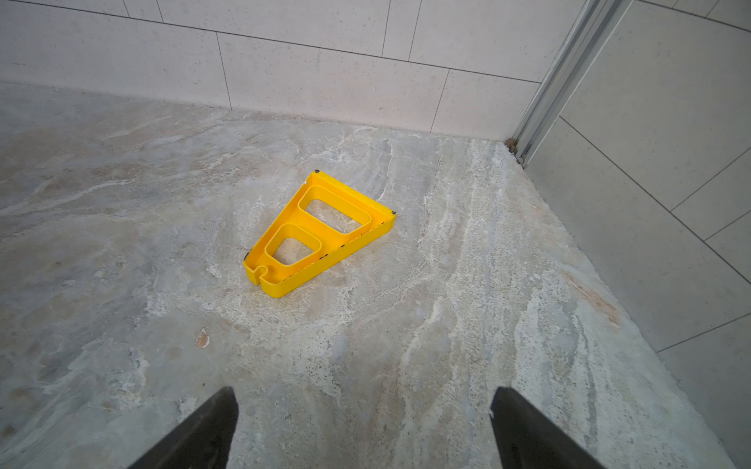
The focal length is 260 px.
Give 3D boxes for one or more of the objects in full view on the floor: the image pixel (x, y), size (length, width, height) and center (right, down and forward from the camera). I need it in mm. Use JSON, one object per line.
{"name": "yellow plastic bracket", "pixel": [329, 246], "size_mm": [124, 95, 19], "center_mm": [-52, 4, 229]}

